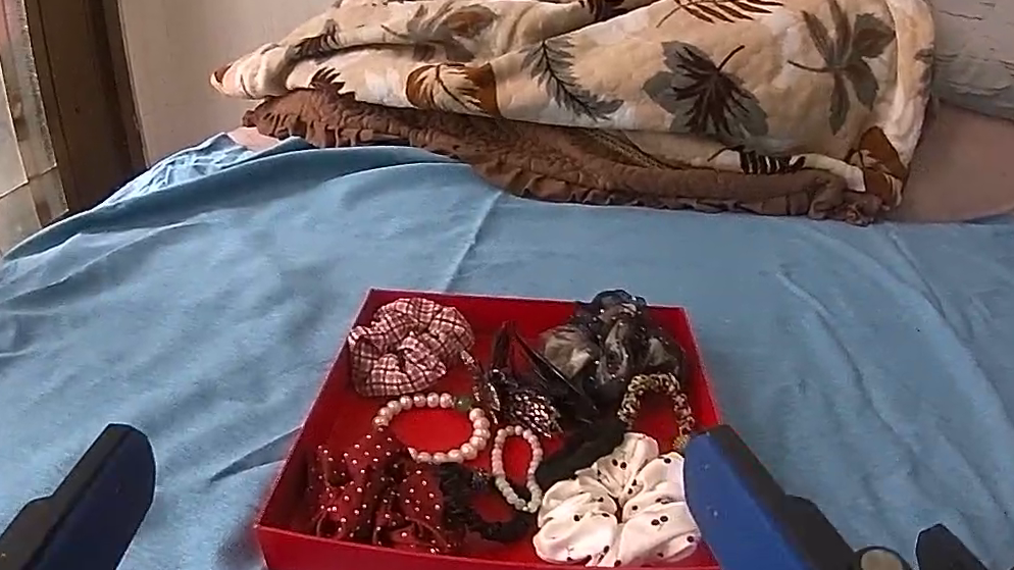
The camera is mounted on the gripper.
Q1. Consider two statements: the red dotted bow is to the right of the dark scrunchie at 605,347, and the red dotted bow is to the left of the dark scrunchie at 605,347. Which statement holds, the first claim or the second claim?
A1. the second claim

Q2. Sweeping a vertical line from the image's left edge toward its right, would it reach the dark scrunchie at 605,347 before the checked red scrunchie at 412,347?
A2. no

Q3. Would a line sliding down from the top of the photo reach the dark scrunchie at 605,347 before the red dotted bow?
A3. yes

Q4. Which direction, left or right, is a sideways-moving arm going if it passes over the red dotted bow before the white dotted scrunchie at 614,507?
A4. right

